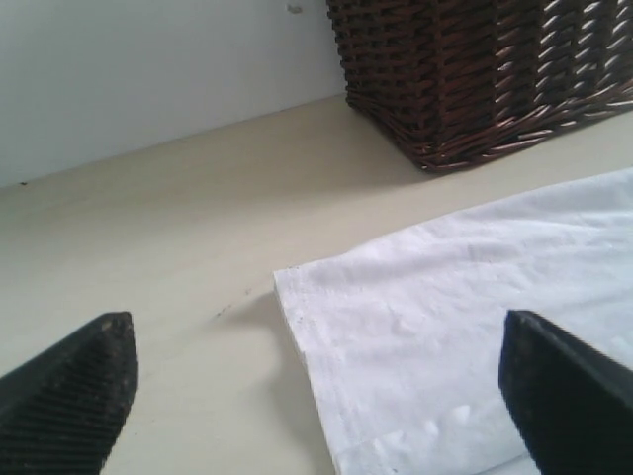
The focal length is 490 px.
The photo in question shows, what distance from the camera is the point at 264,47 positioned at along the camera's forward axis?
625 mm

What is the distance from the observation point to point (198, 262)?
1.413 ft

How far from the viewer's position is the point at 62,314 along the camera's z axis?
40.9 cm

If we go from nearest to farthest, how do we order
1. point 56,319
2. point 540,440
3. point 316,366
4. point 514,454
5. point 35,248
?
point 540,440 < point 514,454 < point 316,366 < point 56,319 < point 35,248

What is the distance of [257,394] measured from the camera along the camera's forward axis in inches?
12.07

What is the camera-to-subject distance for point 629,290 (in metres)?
0.32

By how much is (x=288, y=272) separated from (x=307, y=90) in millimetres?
353

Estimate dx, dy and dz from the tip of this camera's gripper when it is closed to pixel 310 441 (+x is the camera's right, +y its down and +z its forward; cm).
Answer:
(-0.4, 9.5, 15.5)

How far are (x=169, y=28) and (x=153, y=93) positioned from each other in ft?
0.28

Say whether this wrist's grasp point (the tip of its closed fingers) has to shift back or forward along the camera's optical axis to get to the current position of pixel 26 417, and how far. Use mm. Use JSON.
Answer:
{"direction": "back", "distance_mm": 42}

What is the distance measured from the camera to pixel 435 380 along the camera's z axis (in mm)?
291

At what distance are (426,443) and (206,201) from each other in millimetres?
336

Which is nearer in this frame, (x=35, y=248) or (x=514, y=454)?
(x=514, y=454)

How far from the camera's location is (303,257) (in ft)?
1.34

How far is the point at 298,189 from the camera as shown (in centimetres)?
49.9

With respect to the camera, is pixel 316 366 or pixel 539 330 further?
pixel 316 366

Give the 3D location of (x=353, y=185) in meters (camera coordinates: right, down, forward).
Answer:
(0.039, -0.030, 0.484)

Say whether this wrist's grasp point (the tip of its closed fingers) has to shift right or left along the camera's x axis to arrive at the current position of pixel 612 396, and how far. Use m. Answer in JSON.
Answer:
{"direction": "right", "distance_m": 0.046}

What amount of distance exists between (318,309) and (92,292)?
8.19 inches

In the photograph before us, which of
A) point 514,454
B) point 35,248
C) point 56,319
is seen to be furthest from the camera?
point 35,248

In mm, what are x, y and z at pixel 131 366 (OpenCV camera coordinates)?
(-44, 36, 116)

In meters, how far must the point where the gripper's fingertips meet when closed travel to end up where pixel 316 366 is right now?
0.21

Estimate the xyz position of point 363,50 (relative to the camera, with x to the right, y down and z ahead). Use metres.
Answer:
(0.051, -0.171, 0.509)

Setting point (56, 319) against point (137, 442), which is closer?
point (137, 442)

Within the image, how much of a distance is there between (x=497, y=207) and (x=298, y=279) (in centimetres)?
17.8

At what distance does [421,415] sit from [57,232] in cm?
42.5

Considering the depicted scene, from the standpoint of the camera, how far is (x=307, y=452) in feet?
0.89
